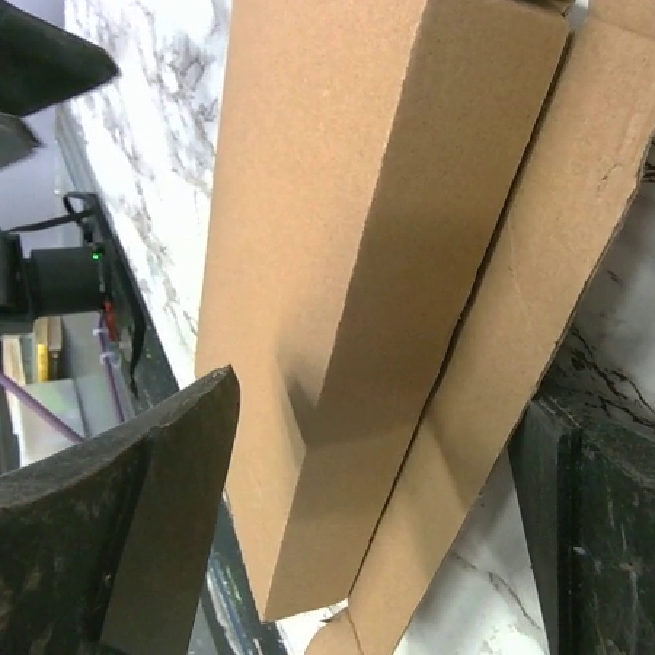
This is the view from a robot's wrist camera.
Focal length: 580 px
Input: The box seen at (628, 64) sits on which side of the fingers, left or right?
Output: The side of the gripper that the box seen at (628, 64) is on is the right.
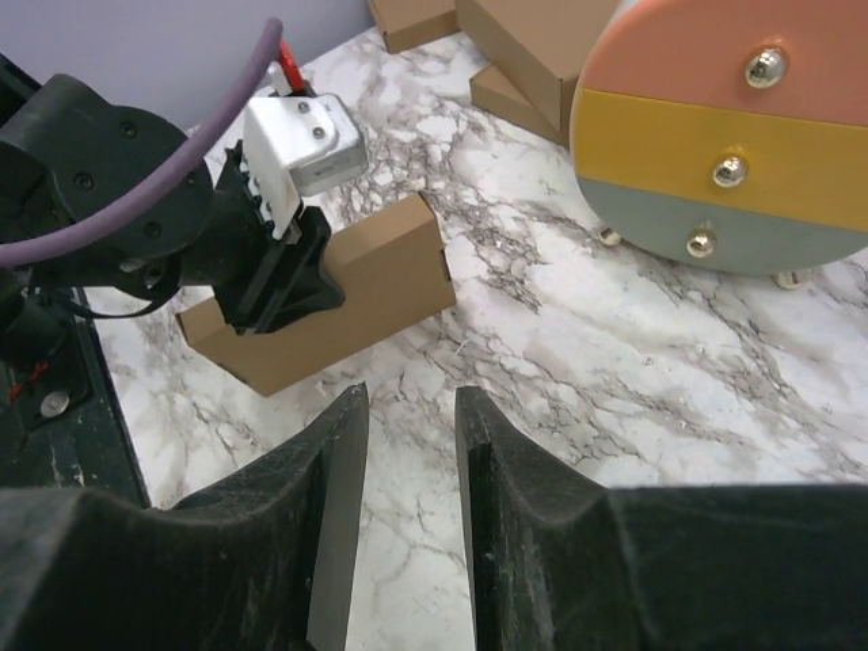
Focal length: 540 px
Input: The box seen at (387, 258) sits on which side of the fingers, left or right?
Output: The side of the gripper that the box seen at (387, 258) is on is the left.
